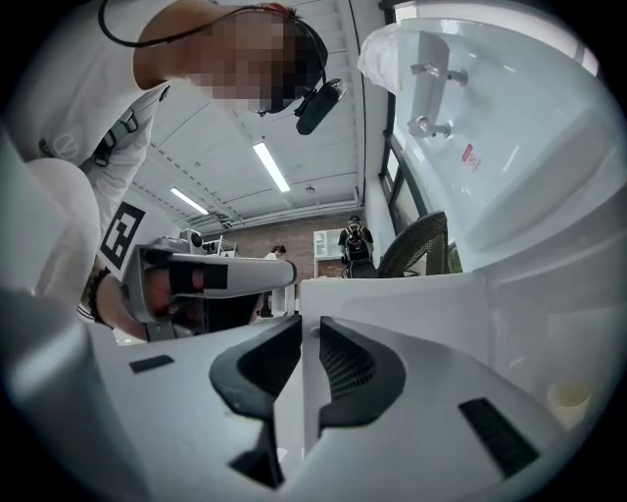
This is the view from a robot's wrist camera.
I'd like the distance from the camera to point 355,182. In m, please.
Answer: about 3.25 meters
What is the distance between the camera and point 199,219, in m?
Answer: about 4.23 meters
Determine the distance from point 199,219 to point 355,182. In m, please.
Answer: about 4.97 meters
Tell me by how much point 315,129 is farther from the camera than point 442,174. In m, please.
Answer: about 1.16 meters
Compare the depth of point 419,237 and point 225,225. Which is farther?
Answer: point 225,225
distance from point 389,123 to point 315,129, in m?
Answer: about 1.15 meters
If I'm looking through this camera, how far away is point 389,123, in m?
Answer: about 1.60 meters
